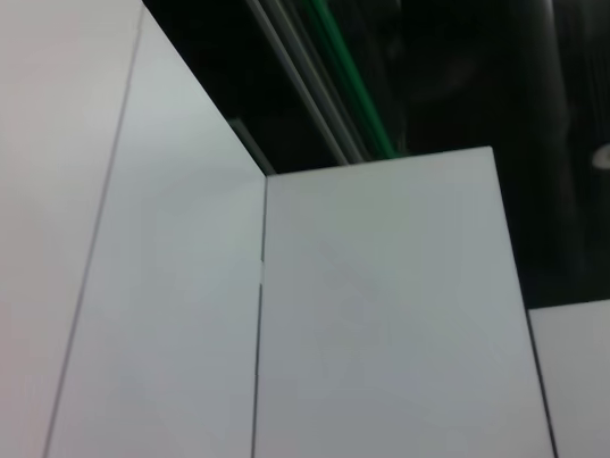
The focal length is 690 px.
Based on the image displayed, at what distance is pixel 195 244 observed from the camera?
881mm

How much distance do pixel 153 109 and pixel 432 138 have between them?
2.34m

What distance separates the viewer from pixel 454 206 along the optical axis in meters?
1.06

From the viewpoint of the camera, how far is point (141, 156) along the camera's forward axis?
2.569 feet

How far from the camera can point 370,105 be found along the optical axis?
2688 millimetres

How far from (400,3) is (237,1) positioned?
65.7 centimetres

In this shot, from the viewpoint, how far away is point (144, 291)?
749 mm

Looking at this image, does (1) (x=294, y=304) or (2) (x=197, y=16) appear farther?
(2) (x=197, y=16)

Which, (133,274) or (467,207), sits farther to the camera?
(467,207)

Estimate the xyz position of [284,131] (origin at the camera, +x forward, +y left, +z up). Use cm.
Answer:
(258.1, 7.7, 36.7)

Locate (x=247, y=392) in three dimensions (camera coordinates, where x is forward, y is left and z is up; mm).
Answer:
(931, 78, -219)

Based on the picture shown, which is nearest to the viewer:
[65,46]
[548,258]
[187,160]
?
[65,46]

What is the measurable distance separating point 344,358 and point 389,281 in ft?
0.44

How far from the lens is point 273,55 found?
2.23 meters

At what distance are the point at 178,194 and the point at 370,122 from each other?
1988mm

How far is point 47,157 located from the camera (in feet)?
2.04

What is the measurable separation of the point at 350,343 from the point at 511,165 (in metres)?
2.41

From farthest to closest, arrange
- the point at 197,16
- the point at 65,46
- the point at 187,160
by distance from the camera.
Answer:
the point at 197,16, the point at 187,160, the point at 65,46

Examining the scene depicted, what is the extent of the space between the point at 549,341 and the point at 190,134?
2.658 ft

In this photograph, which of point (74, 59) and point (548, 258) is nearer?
point (74, 59)

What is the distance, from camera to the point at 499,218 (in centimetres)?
102.3

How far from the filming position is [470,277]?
0.98m

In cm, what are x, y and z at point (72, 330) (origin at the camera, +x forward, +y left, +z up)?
(62.6, 21.0, -9.1)
